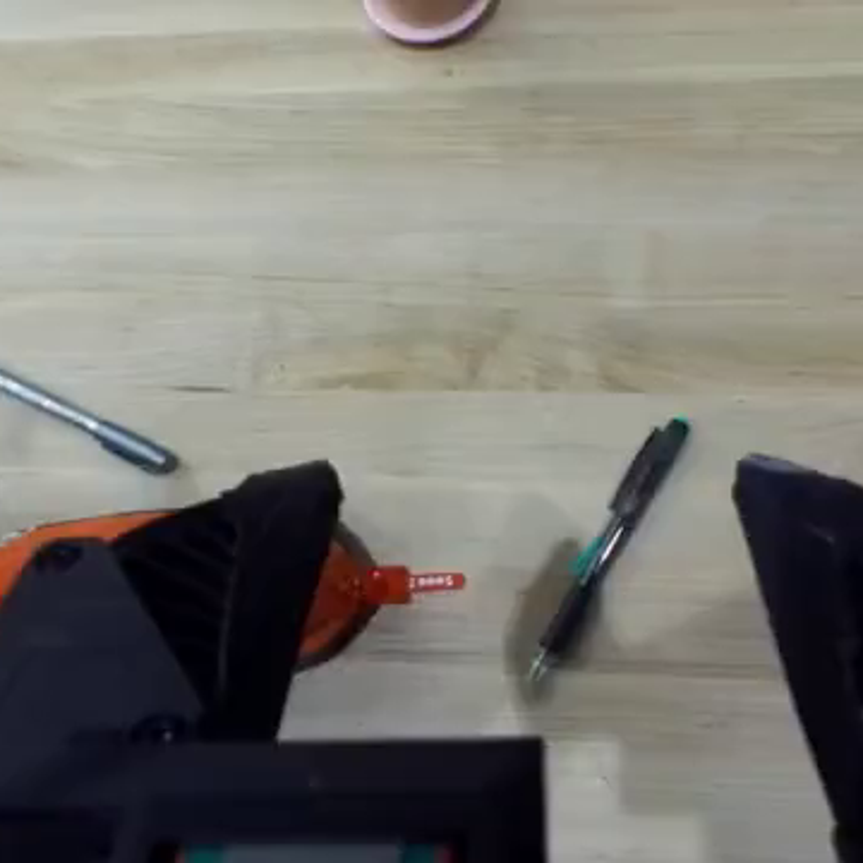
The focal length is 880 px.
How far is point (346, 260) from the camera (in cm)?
48.1
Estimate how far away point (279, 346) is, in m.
0.472
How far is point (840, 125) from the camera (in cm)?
46.4
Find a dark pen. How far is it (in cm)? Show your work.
Position in the image: (655, 456)
Edge pixels: (532, 681), (674, 419)
Apparent size = √((674 − 532)² + (681 − 419)²) = 298 px
Actual size ≈ 14.0 cm
Depth = focal length × actual size ÷ apparent size = 880 × 14.0 ÷ 298 = 41.3 cm
